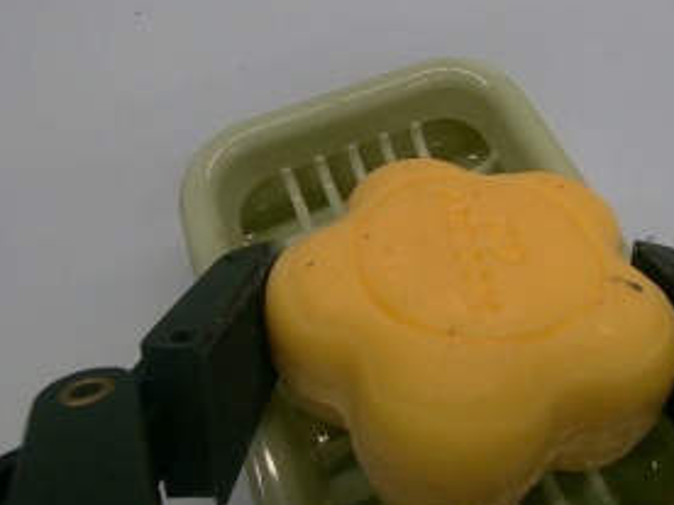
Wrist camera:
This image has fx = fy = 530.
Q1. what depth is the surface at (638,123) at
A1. 15.2 cm

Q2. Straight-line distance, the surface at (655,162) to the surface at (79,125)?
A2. 17.9 cm

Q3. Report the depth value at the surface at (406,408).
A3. 6.3 cm

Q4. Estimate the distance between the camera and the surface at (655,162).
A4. 14.6 cm

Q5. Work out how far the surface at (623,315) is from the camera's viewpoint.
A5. 6.6 cm

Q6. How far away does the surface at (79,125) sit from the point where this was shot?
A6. 17.8 cm

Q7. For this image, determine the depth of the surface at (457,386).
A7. 6.2 cm

